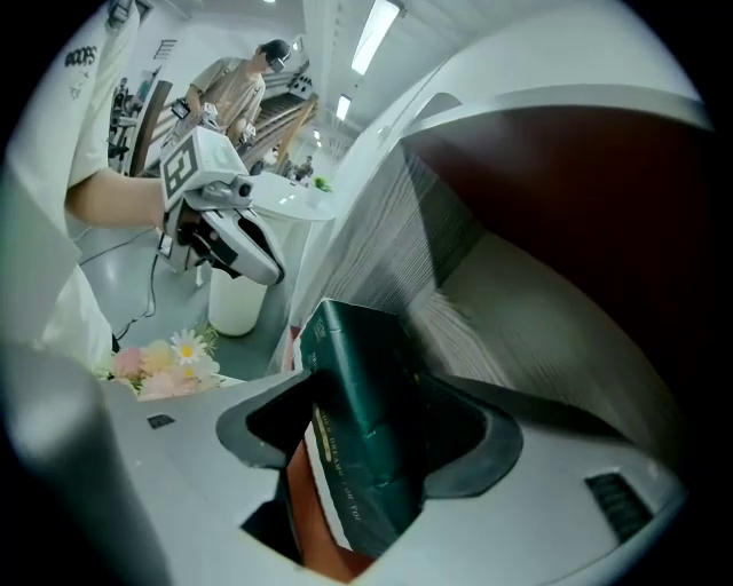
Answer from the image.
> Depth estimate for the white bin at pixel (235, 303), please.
The camera is 768 mm from the white bin at pixel (235, 303).
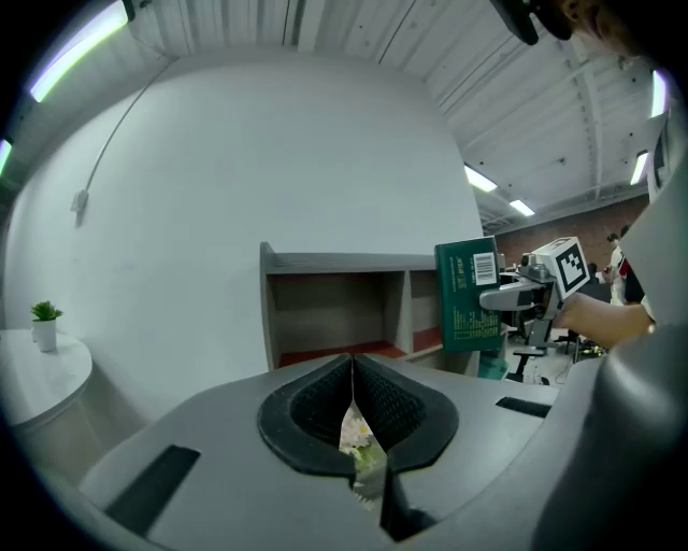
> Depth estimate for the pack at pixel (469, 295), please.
The camera is 191 mm from the pack at pixel (469, 295).
